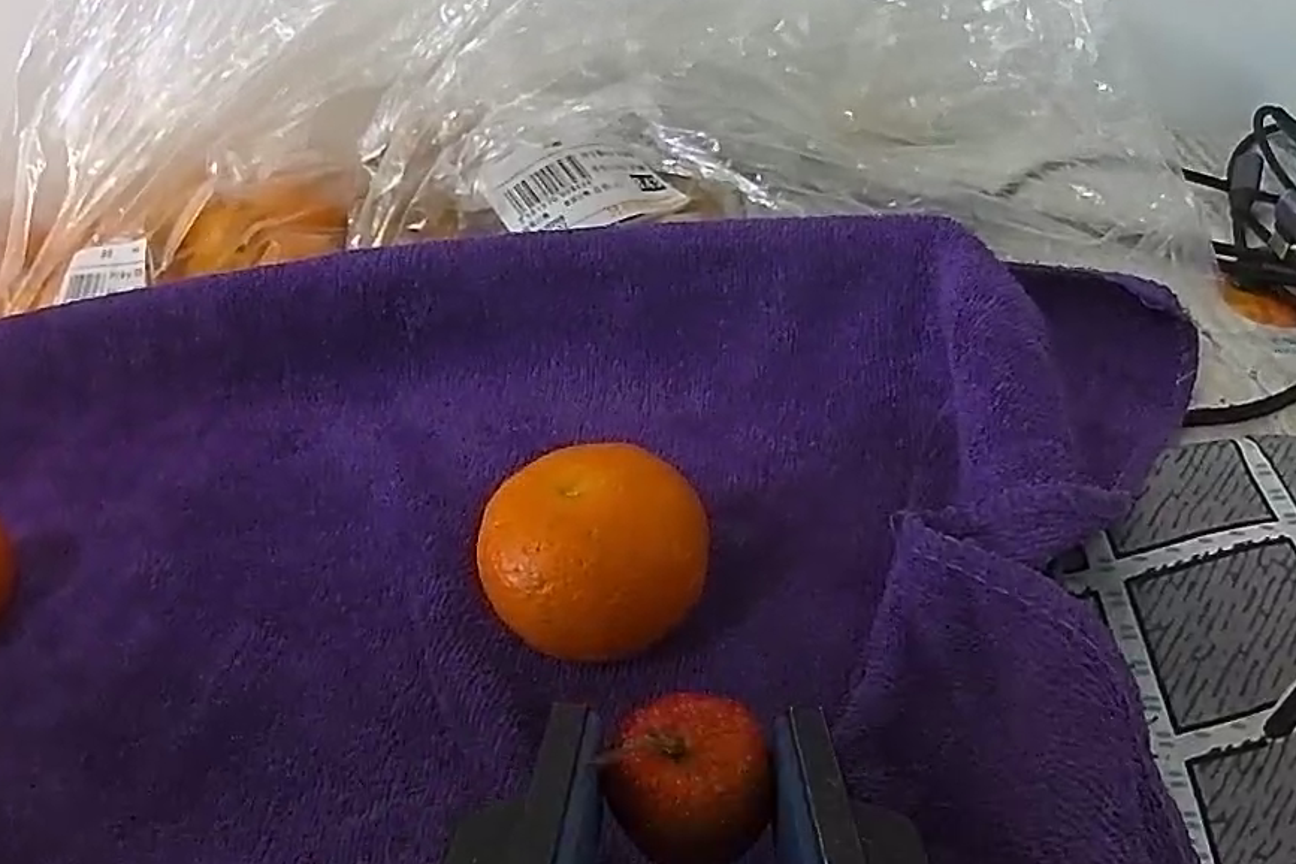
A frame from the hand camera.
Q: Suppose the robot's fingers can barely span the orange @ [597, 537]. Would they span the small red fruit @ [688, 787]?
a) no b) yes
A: b
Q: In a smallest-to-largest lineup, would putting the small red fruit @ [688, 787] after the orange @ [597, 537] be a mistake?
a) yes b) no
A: a
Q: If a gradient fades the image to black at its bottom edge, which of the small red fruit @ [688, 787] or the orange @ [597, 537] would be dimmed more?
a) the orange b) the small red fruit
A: b
